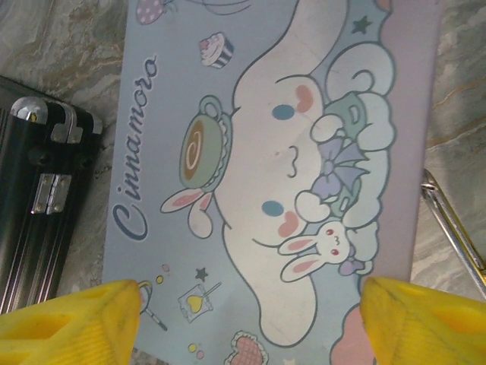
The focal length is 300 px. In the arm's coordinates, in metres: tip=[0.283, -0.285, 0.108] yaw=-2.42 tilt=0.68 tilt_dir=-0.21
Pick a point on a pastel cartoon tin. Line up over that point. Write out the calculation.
Pastel cartoon tin: at (266, 152)
Going straight down, the gripper lands at: (267, 285)
Error right in the image ≈ 0.001 m
Error up in the image ≈ 0.047 m
Image right, in the arm's axes = (cos(yaw), sin(yaw)) = (cos(-2.42), sin(-2.42)) = (-0.751, -0.661)
Image up, in the arm's axes = (-sin(yaw), cos(yaw)) = (0.661, -0.751)
Move = error right × image right + error up × image up = 0.001 × (-0.751, -0.661) + 0.047 × (0.661, -0.751) = (0.030, -0.036) m
Target = tip + move = (0.283, -0.285) + (0.030, -0.036) = (0.313, -0.321) m
Length of the move = √(0.030² + (-0.036)²) = 0.047 m
Already lined up (within 0.02 m)? 0.047 ≥ 0.02, so no
